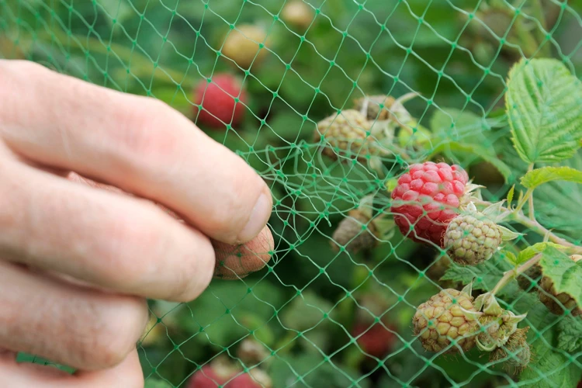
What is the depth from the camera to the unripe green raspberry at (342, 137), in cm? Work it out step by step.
Edge pixels: (314, 138), (374, 138)
Real span across the line of sight ~ 1.8 cm
Span in pixels = 374 - 314 = 60 px
Focal length ~ 970 px
Distance from the camera = focal length * real span / span in pixels = 970 * 1.8 / 60 = 29.1 cm
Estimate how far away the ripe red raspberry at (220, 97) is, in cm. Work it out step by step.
Edge pixels: (220, 73), (220, 128)
Real span across the line of sight ~ 2.5 cm
Span in pixels = 128 - 73 = 55 px
Distance from the camera = focal length * real span / span in pixels = 970 * 2.5 / 55 = 44.1 cm
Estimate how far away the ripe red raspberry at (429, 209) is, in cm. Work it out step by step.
Edge pixels: (444, 162), (407, 237)
Real span across the line of sight ~ 2.1 cm
Span in pixels = sqrt((444 - 407)**2 + (237 - 162)**2) = 84 px
Distance from the camera = focal length * real span / span in pixels = 970 * 2.1 / 84 = 24.2 cm
